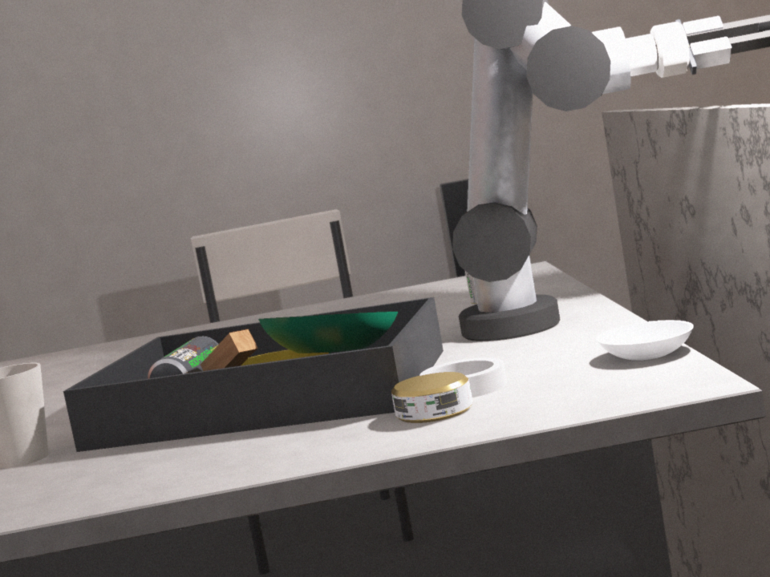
Can you tell how far the bowl at (645,336) is from the camera (m)? Digits only.

1.47

Can you tell how far the block at (231,351) is from the camera (m)? Digits only.

1.45

Can you tell how far the can at (431,397) is from the camera (m)? Digits only.

1.29

Can you tell how far the spot at pixel (94,397) is from the camera (m)? Digits only.

1.44

Can you tell how far the spot at pixel (126,443) is from the camera (m)? Digits only.

1.44

Can you tell how far the spot at pixel (636,338) is from the camera (m)? Digits only.

1.47

Range to the spot at pixel (592,252) (m)? Digits only.

4.79

What margin of depth does the spot at pixel (314,131) have over the spot at pixel (189,337) (m)? Digits only.

2.85

